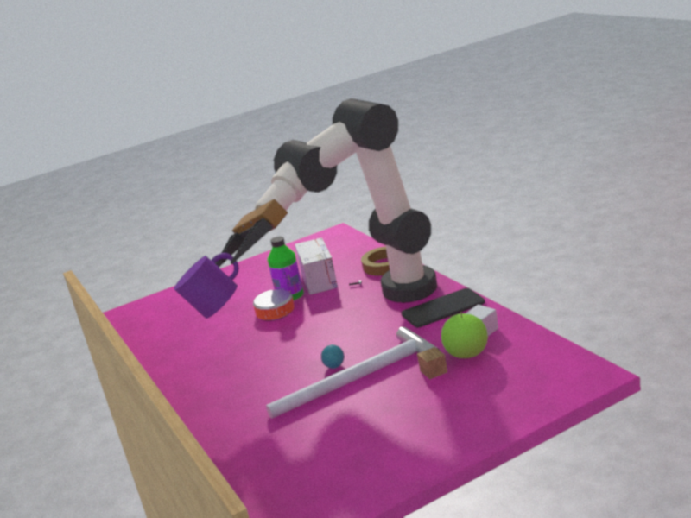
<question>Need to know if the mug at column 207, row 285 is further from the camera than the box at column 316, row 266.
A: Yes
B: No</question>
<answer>B</answer>
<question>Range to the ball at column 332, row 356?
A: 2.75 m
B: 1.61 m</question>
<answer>B</answer>
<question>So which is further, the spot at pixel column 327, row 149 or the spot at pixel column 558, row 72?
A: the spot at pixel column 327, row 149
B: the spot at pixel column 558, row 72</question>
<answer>B</answer>
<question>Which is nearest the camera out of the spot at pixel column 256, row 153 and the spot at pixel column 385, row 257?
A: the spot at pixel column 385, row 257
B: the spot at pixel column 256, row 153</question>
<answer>A</answer>
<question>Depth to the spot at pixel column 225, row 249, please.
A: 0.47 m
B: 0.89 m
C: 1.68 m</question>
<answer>C</answer>
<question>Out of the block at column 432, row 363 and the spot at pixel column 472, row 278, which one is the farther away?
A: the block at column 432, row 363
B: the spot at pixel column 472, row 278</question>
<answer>B</answer>
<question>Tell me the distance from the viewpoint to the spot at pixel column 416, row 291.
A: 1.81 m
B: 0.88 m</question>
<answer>A</answer>
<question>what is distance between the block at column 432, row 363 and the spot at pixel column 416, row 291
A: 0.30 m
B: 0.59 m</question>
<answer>A</answer>
